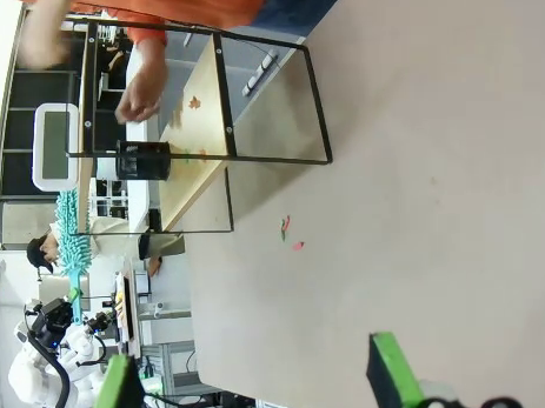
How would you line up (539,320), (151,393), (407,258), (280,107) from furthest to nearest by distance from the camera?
1. (151,393)
2. (280,107)
3. (407,258)
4. (539,320)

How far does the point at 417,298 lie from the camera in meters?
0.453

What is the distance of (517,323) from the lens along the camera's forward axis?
332mm

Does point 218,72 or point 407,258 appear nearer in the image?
point 407,258

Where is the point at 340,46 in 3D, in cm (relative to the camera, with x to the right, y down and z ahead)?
(10.1, -22.8, 58.1)

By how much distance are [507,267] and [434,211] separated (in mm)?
109

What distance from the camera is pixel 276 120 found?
29.97 inches

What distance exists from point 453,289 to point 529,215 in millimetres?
116

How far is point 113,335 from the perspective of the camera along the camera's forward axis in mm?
2601

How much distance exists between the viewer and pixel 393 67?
484 mm

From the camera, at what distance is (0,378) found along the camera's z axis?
4.925 m

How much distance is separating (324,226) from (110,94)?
20.633 ft

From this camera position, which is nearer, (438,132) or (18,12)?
(438,132)

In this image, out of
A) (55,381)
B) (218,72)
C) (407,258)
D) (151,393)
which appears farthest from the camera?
(151,393)

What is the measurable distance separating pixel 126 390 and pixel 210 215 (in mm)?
971

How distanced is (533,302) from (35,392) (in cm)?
105.5

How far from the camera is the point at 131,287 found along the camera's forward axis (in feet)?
7.644

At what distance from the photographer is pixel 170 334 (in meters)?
3.586

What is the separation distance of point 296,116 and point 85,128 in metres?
0.355

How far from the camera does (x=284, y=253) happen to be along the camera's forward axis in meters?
0.730

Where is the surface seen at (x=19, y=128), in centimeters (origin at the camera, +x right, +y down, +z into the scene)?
(-393.0, -122.7, 573.2)

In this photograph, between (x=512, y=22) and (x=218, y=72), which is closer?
(x=512, y=22)

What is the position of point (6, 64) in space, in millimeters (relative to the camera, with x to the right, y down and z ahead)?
(-4194, -2306, 5569)
